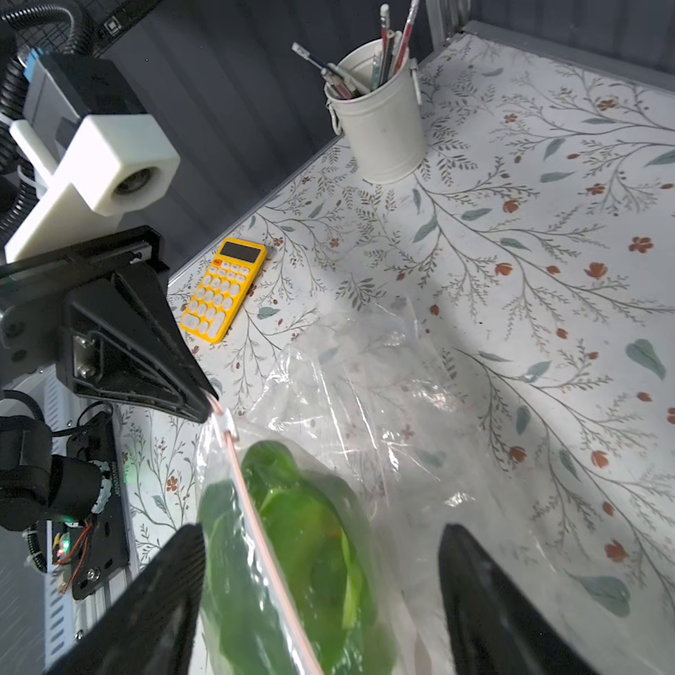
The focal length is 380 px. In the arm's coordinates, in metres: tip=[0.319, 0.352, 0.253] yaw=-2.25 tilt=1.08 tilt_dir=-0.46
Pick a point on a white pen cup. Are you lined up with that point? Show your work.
White pen cup: pixel (380, 134)
Spot straight below the gripper: (448, 579)
Error right in the image ≈ 0.001 m
Error up in the image ≈ 0.397 m
Image right, in the arm's axes = (cos(yaw), sin(yaw)) = (cos(-2.25), sin(-2.25)) = (-0.628, -0.778)
Image up, in the arm's axes = (-sin(yaw), cos(yaw)) = (0.778, -0.628)
Move = error right × image right + error up × image up = 0.001 × (-0.628, -0.778) + 0.397 × (0.778, -0.628) = (0.308, -0.250) m
Goal = tip + move = (0.319, 0.352) + (0.308, -0.250) = (0.627, 0.102) m
Length of the move = √(0.308² + (-0.250)²) = 0.397 m
Lined up (within 0.02 m)? 0.397 ≥ 0.02, so no
